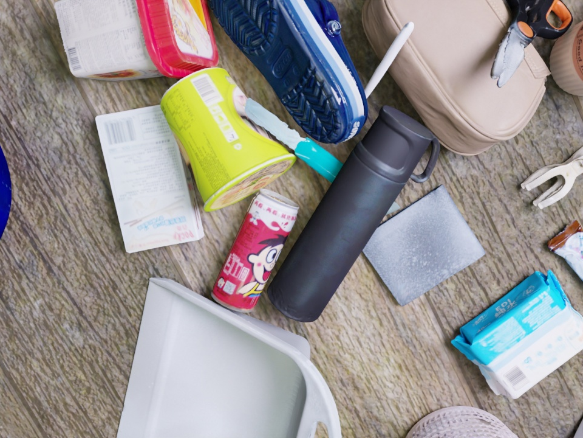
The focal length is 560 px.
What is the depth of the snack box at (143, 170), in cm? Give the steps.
Edges: (133, 109), (165, 246)
Physical span ≈ 15.9 cm
Span in the image = √((165 - 133)² + (246 - 109)²) = 141 px
Distance from the camera = focal length · physical span / span in the image = 560 · 15.9 / 141 = 63.1 cm
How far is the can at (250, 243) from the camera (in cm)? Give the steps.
Edges: (281, 194), (228, 308)
Physical span ≈ 14.2 cm
Span in the image = √((281 - 228)² + (308 - 194)²) = 126 px
Distance from the camera = focal length · physical span / span in the image = 560 · 14.2 / 126 = 63.1 cm
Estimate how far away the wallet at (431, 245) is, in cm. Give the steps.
Edges: (378, 276), (465, 220)
Physical span ≈ 12.0 cm
Span in the image = √((465 - 378)² + (276 - 220)²) = 103 px
Distance from the camera = focal length · physical span / span in the image = 560 · 12.0 / 103 = 65.2 cm
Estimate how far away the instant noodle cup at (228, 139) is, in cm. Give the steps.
Edges: (195, 72), (255, 192)
Physical span ≈ 14.3 cm
Span in the image = √((255 - 195)² + (192 - 72)²) = 134 px
Distance from the camera = focal length · physical span / span in the image = 560 · 14.3 / 134 = 59.8 cm
